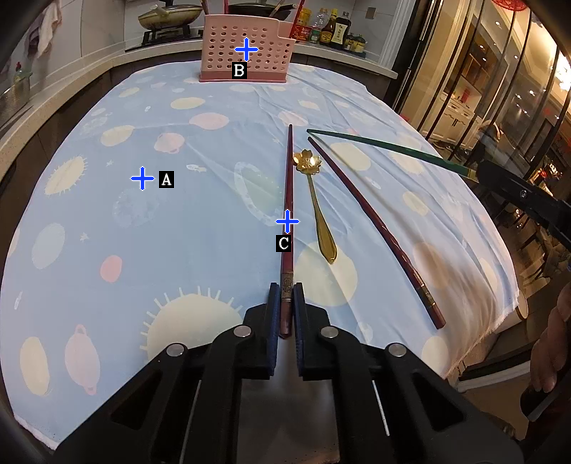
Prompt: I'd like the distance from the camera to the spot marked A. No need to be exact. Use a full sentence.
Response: In camera coordinates, the spot marked A has a depth of 161 millimeters.

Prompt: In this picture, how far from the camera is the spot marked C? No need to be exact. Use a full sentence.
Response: Along the camera's viewing axis, the spot marked C is 160 millimeters out.

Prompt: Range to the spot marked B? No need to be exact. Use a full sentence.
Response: The spot marked B appears at a camera distance of 306 millimeters.

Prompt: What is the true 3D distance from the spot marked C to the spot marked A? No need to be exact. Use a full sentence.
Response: From the spot marked C to the spot marked A it is 134 millimeters.

